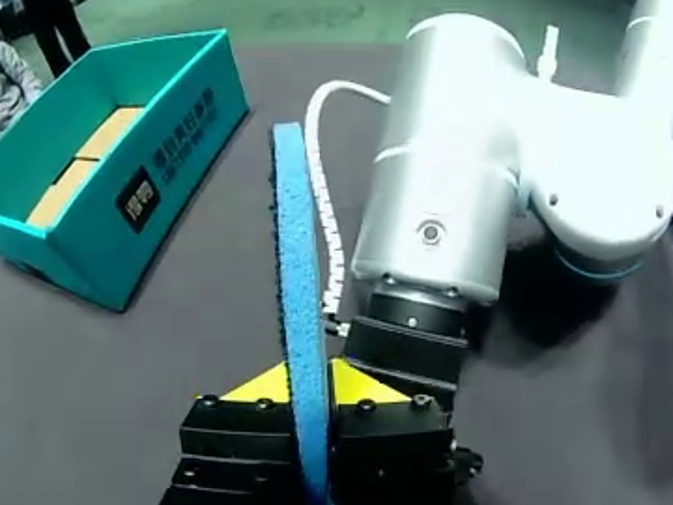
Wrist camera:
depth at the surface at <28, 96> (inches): 59.9
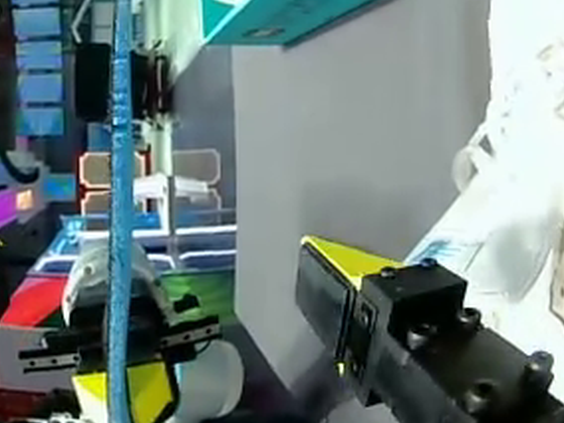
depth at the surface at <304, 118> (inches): 24.9
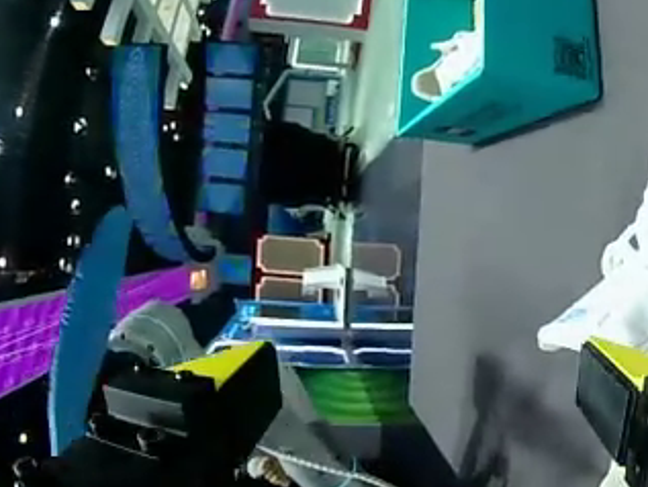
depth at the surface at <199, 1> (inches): 288.7
